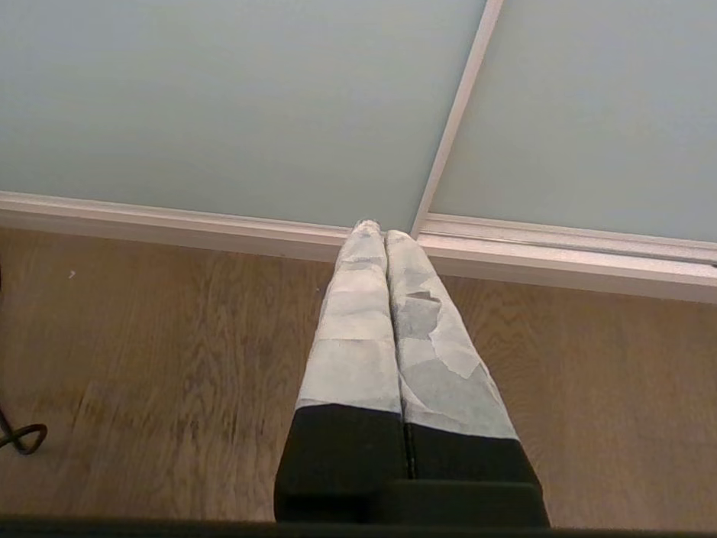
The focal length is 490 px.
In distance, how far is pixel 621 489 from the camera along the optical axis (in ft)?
2.341

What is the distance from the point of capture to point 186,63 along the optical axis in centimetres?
47.5

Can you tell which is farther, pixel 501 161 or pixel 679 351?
pixel 679 351

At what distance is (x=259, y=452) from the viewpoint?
0.690 meters

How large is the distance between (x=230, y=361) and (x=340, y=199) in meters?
0.298

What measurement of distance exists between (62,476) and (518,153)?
73.1 cm

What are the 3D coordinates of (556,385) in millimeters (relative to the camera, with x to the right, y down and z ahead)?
(306, 181, 771)

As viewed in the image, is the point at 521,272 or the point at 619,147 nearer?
the point at 619,147

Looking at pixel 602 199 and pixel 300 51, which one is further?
pixel 602 199

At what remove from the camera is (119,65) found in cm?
48.2

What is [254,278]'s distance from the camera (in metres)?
0.801

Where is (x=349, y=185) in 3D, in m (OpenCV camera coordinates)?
(-0.013, -0.111, 0.651)

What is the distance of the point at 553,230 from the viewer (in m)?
0.749

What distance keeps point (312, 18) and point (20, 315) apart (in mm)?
650

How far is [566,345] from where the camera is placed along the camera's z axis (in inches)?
31.54

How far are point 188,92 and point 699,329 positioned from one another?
86.5 centimetres

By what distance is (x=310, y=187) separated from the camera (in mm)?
662
